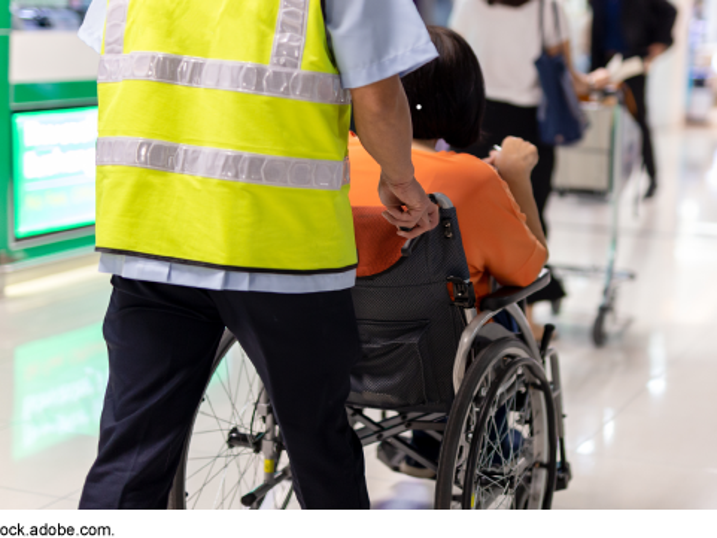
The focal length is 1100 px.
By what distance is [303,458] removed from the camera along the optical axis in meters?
1.61

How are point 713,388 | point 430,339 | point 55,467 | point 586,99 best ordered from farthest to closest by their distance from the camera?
point 586,99 → point 713,388 → point 55,467 → point 430,339

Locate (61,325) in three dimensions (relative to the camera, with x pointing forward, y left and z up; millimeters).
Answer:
(4119, 1110, -212)

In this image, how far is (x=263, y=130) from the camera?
145 cm

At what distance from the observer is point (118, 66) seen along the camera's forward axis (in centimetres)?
154

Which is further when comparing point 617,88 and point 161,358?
point 617,88

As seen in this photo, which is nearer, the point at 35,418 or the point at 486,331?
the point at 486,331

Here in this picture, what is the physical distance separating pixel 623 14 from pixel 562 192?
101 inches

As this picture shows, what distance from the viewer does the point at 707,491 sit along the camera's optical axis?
278 cm

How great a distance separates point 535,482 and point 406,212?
0.83 meters

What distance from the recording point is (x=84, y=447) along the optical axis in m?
2.90

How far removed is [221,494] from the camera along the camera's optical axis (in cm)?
257

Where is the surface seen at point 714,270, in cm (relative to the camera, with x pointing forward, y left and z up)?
(559, -181, -1)

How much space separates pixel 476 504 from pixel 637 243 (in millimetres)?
4504

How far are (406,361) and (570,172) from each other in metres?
2.54

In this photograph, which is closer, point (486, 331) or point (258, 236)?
point (258, 236)

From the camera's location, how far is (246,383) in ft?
10.1

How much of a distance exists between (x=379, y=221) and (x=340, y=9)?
0.53m

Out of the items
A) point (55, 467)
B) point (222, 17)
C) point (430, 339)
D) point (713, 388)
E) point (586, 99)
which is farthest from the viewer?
point (586, 99)

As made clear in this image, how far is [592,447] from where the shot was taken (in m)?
3.07

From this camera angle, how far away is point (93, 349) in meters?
3.84

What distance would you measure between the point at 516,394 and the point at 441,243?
441 millimetres

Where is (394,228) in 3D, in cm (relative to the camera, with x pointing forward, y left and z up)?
(190, -6, 7)
